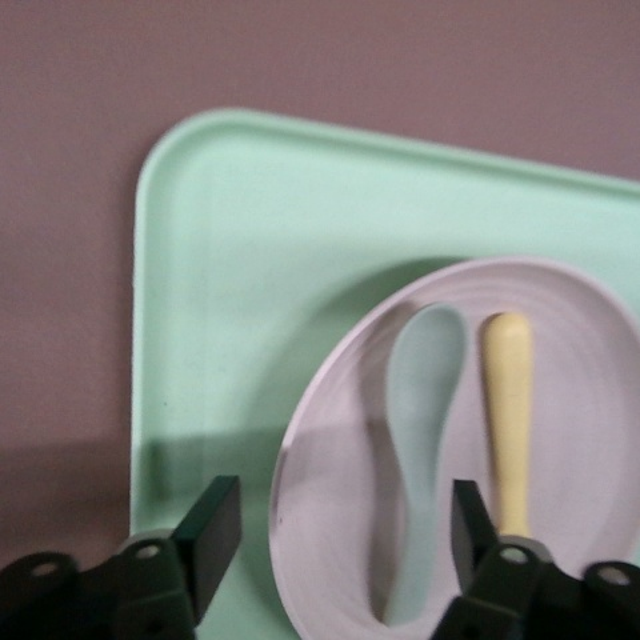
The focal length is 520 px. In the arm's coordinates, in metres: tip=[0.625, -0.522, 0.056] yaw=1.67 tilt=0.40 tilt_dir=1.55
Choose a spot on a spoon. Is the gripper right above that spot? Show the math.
Spoon: at (428, 354)
Spot straight below the gripper: (307, 469)
Error right in the image ≈ 0.048 m
Error up in the image ≈ 0.044 m
Image right, in the arm's axes = (cos(yaw), sin(yaw)) = (cos(1.67), sin(1.67)) = (-0.099, 0.995)
Image up, in the arm's axes = (-sin(yaw), cos(yaw)) = (-0.995, -0.099)
Move = error right · image right + error up · image up = 0.048 · (-0.099, 0.995) + 0.044 · (-0.995, -0.099) = (-0.049, 0.043) m
Target = tip + move = (0.625, -0.522) + (-0.049, 0.043) = (0.576, -0.479) m
Length of the move = √((-0.049)² + 0.043²) = 0.065 m
Lined up (within 0.02 m)? 0.065 ≥ 0.02, so no
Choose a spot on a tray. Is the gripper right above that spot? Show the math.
Tray: at (280, 226)
Spot straight below the gripper: (307, 469)
Error right in the image ≈ -0.006 m
Error up in the image ≈ 0.095 m
Image right, in the arm's axes = (cos(yaw), sin(yaw)) = (cos(1.67), sin(1.67)) = (-0.099, 0.995)
Image up, in the arm's axes = (-sin(yaw), cos(yaw)) = (-0.995, -0.099)
Move = error right · image right + error up · image up = -0.006 · (-0.099, 0.995) + 0.095 · (-0.995, -0.099) = (-0.094, -0.015) m
Target = tip + move = (0.625, -0.522) + (-0.094, -0.015) = (0.531, -0.537) m
Length of the move = √((-0.094)² + (-0.015)²) = 0.095 m
Lined up (within 0.02 m)? 0.095 ≥ 0.02, so no
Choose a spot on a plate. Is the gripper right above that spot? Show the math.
Plate: at (596, 427)
Spot straight below the gripper: (307, 469)
Error right in the image ≈ 0.147 m
Error up in the image ≈ -0.005 m (as if seen from straight overhead; perspective puts the point's pixel above the landing spot)
Image right, in the arm's axes = (cos(yaw), sin(yaw)) = (cos(1.67), sin(1.67)) = (-0.099, 0.995)
Image up, in the arm's axes = (-sin(yaw), cos(yaw)) = (-0.995, -0.099)
Move = error right · image right + error up · image up = 0.147 · (-0.099, 0.995) + (-0.005) · (-0.995, -0.099) = (-0.010, 0.147) m
Target = tip + move = (0.625, -0.522) + (-0.010, 0.147) = (0.615, -0.375) m
Length of the move = √((-0.010)² + 0.147²) = 0.147 m
Lined up (within 0.02 m)? 0.147 ≥ 0.02, so no
